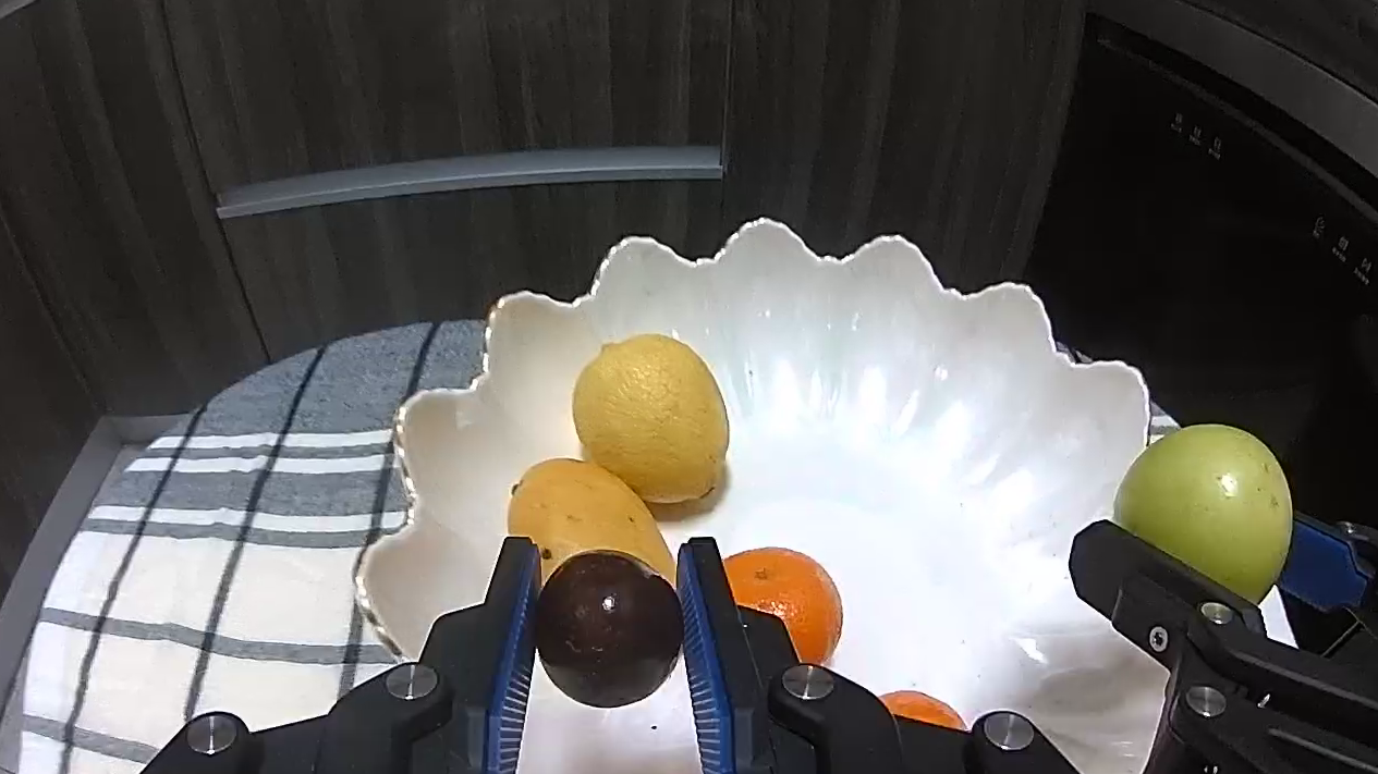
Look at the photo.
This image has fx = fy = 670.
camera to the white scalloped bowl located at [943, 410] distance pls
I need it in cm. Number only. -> 26.7
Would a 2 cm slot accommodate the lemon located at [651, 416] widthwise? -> Nope.
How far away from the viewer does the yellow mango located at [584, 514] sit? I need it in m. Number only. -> 0.207
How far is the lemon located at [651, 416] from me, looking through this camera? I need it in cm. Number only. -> 22.6
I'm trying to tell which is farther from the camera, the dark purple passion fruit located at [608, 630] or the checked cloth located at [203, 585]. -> checked cloth
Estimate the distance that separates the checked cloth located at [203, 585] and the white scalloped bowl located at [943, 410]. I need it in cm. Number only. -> 32.5
